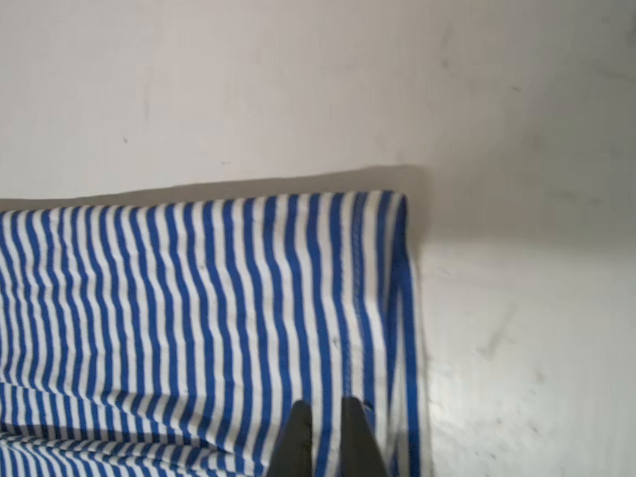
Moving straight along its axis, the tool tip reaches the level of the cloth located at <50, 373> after 2.9 inches.
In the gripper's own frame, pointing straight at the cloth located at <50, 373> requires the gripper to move down.
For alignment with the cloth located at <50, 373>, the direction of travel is left.
